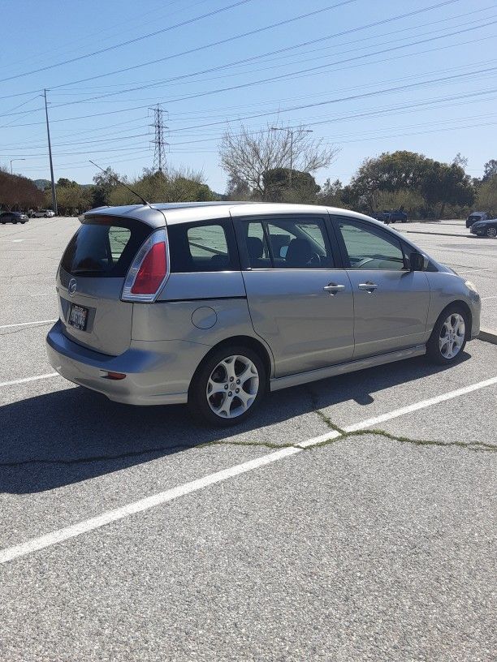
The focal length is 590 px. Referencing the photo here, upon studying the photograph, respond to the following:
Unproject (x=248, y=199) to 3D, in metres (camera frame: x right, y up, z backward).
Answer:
(-0.03, 10.34, -46.16)

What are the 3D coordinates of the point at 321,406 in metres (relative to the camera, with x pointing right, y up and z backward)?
(0.62, -0.64, -4.98)

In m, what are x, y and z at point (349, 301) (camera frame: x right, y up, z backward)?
(0.87, 0.26, -5.09)

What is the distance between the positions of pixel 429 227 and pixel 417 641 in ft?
161

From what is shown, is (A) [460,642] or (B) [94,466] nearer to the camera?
(A) [460,642]

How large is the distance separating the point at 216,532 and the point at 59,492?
1.04 meters

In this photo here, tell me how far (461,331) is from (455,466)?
2.78m

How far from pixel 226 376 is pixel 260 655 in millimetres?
2350

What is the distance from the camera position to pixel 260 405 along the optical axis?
5.01m

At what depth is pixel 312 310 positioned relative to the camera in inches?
189

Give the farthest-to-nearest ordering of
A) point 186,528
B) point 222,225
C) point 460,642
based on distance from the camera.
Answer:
1. point 222,225
2. point 186,528
3. point 460,642

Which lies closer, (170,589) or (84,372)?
(170,589)

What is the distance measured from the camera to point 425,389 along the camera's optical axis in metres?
5.47

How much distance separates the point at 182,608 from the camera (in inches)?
99.1

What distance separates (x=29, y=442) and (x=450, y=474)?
2.88 meters

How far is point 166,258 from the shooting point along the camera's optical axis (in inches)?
160

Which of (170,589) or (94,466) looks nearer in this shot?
(170,589)

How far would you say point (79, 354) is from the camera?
4.34m

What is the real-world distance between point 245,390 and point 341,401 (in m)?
1.00

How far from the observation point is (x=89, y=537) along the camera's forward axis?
3.04m

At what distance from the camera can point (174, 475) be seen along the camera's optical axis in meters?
3.74

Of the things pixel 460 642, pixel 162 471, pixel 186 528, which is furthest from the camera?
pixel 162 471

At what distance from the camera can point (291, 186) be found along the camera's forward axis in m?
46.7
